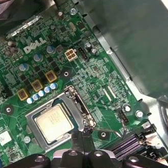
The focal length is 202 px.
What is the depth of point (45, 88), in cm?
21.4
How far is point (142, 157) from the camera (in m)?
0.099
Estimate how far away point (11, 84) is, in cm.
22.5
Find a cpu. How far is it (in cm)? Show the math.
Pixel: (54, 124)
Edge pixels: (45, 109), (62, 137)
Size in the image = sqrt((62 - 45)^2 + (137 - 109)^2) = 33 px
True size ≈ 3.3 cm
Distance = focal length * true size / size in the image = 202 * 3.3 / 33 = 20.2 cm
